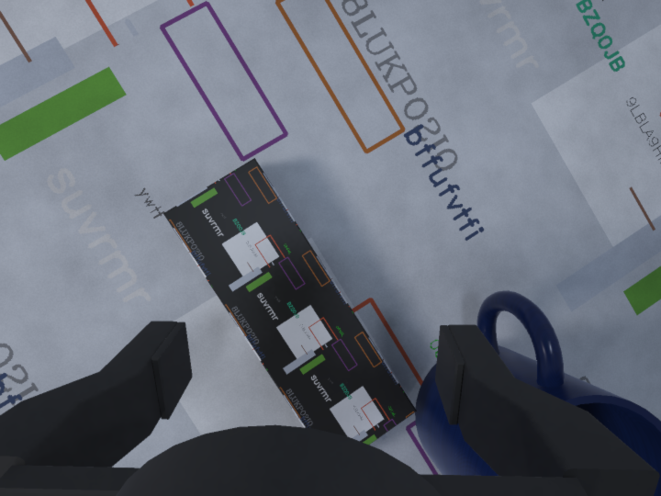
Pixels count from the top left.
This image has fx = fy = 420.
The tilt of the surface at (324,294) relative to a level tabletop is 0°.
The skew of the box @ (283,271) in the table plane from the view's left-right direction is 57°.
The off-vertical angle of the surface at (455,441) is 0°.
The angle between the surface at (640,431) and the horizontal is 90°.
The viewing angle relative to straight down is 6°.
